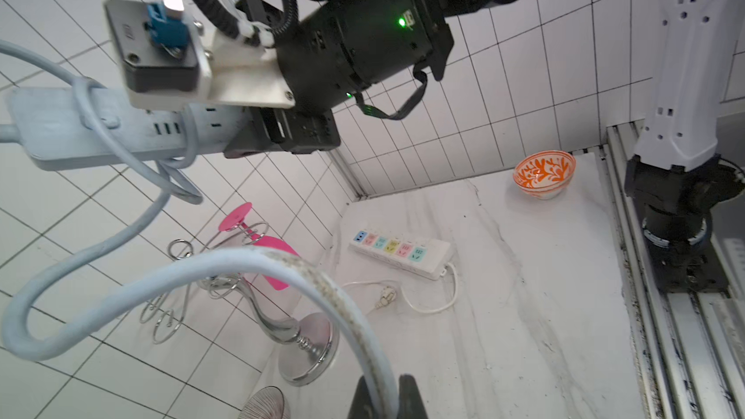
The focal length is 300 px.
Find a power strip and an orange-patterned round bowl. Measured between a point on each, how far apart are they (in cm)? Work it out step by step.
Power strip: at (420, 255), depth ≈ 62.9 cm
Orange-patterned round bowl: at (543, 174), depth ≈ 62.9 cm
Gap across the image ≈ 30.5 cm
Depth gap = 62.9 - 62.9 = 0.0 cm
Distance = √(gap across the image² + depth gap²) = √(30.5² + 0.0²) = 30.5 cm
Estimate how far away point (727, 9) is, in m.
0.281
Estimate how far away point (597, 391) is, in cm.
37.6
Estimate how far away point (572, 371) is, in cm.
40.2
